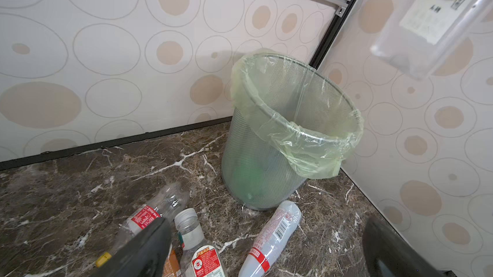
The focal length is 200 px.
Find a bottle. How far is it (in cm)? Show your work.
Location: (271, 240)
Endpoints: (254, 241), (278, 256)
Size in pixels = √((278 - 254)² + (256 - 241)²) = 28 px
Actual size ≈ 5.6 cm
Depth = focal length × actual size / size in pixels = 200 × 5.6 / 28 = 40.0 cm
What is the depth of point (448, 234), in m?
0.568
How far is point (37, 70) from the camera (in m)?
0.337
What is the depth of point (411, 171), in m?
0.613
